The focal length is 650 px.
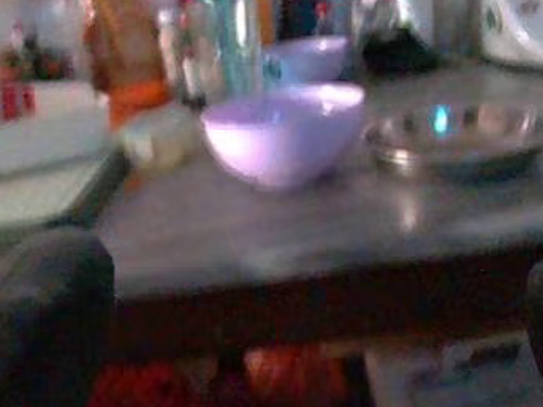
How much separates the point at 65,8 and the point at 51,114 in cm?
38.4

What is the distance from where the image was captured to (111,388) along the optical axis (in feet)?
2.389

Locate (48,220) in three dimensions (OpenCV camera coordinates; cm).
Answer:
(-16.3, 1.3, 46.9)

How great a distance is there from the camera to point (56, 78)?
34.86 inches

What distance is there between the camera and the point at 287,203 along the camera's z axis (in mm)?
493

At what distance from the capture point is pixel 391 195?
0.476 m

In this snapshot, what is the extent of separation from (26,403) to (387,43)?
911mm

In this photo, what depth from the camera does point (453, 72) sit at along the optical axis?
0.876m

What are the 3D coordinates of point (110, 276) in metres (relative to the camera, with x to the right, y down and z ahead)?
(-0.025, 0.011, 0.099)

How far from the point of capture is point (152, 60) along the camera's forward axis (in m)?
0.929

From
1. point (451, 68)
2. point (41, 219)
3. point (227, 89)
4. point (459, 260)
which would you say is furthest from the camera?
point (451, 68)

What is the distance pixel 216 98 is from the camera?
2.346 feet

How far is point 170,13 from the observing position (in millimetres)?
907

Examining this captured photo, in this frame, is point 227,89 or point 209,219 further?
point 227,89

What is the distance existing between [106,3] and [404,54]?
422 mm

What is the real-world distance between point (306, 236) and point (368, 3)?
2.052ft

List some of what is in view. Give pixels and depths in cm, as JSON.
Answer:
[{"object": "bowl", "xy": [282, 133], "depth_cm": 47.4}]

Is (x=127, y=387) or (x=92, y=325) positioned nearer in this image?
(x=92, y=325)
